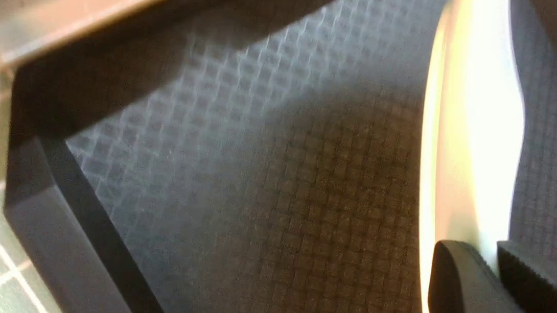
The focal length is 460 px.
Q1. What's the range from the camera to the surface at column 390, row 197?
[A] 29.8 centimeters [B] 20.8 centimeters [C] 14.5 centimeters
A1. A

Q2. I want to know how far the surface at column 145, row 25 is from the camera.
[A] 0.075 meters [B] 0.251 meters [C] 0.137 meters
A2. B

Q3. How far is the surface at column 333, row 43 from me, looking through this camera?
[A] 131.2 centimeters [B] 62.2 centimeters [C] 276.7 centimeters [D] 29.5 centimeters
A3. D

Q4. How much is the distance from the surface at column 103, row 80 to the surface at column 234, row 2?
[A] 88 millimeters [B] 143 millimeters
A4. A

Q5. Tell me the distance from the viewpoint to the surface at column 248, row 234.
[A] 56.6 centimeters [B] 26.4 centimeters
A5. B

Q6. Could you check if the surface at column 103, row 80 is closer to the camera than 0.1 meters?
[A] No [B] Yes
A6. A

